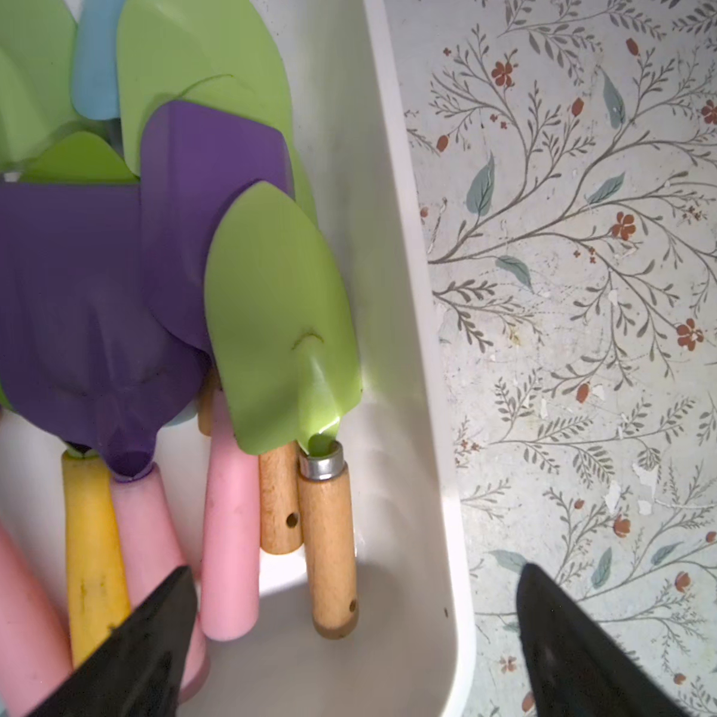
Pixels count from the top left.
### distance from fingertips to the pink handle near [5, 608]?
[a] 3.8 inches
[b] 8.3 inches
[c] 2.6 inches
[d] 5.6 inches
d

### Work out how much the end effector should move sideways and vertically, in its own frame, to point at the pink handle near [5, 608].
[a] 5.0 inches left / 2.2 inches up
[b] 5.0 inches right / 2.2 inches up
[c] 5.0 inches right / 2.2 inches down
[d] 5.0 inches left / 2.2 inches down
d

